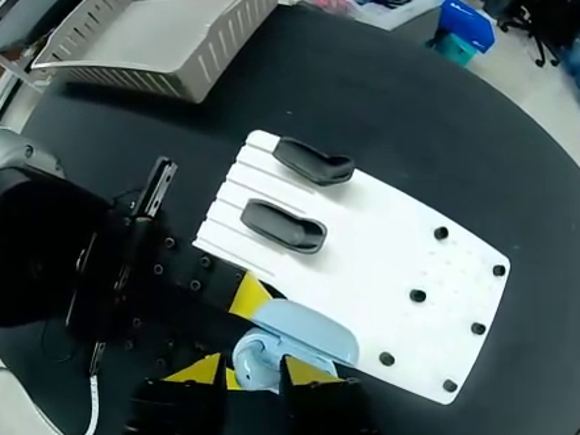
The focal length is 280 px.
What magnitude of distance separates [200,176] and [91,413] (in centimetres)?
32.5

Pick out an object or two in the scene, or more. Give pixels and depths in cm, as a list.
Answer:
- board (405, 252): 23.1 cm

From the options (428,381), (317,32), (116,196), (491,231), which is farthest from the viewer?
(317,32)

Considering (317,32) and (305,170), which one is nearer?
(305,170)

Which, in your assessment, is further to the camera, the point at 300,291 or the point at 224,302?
the point at 300,291

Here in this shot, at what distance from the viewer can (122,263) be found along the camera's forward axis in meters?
0.120

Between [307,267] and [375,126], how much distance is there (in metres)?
0.159

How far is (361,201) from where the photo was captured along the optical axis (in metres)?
0.242

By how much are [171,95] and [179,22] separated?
0.174 metres

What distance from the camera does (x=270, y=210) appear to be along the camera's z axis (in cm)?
21.9

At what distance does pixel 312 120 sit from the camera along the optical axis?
27.1 centimetres

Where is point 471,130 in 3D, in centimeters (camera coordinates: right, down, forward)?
(21.4, -10.7, 26.4)

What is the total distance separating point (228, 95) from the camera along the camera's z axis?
0.284 meters

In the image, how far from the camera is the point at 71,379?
222 millimetres

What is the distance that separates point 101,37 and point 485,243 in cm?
65.0

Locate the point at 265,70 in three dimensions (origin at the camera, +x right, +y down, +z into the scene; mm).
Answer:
(-24, -173, 290)

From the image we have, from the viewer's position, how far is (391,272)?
0.748 feet

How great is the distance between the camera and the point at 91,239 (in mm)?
115
